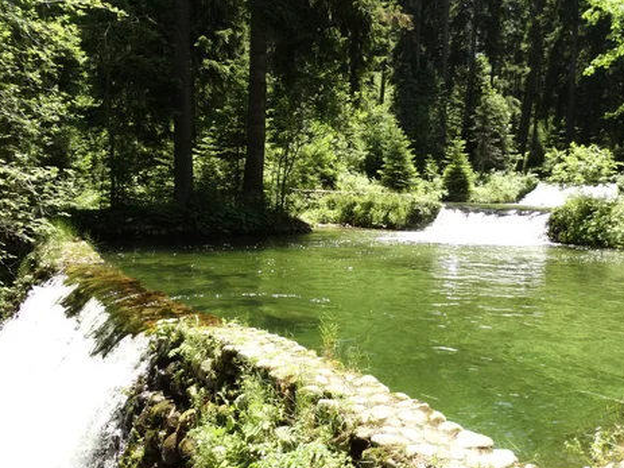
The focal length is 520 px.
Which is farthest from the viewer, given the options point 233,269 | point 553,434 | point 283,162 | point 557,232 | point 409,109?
point 409,109

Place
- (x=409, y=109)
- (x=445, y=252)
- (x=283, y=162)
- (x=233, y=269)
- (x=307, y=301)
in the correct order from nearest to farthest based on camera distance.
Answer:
(x=307, y=301) → (x=233, y=269) → (x=445, y=252) → (x=283, y=162) → (x=409, y=109)

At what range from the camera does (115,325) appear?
5.17 metres

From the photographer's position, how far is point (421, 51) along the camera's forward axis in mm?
41379

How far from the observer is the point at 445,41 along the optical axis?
35.8 meters

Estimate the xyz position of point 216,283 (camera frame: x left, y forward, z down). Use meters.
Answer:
(1.51, 8.13, 0.79)

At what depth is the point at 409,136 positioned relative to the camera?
32968mm

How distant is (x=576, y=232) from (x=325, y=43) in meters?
8.57

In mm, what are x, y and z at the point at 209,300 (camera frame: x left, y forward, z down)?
(1411, 7070, 906)

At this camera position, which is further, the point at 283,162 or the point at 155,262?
the point at 283,162

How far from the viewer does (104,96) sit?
13.5 metres

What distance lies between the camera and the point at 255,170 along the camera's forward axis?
15.8 meters

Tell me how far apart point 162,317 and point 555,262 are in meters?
8.82

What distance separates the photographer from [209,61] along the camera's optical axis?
15.0 m

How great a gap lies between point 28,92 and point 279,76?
27.3 feet

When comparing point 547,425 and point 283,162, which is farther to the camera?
point 283,162

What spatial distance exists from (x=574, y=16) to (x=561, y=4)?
1.44 metres

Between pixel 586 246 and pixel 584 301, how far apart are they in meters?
7.36

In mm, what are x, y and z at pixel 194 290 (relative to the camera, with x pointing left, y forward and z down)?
(1743, 7622, 839)

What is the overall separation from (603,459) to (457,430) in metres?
0.67

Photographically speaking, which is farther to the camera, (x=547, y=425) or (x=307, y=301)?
(x=307, y=301)

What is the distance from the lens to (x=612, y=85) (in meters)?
33.2

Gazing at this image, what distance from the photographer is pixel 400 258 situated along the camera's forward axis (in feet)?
36.7
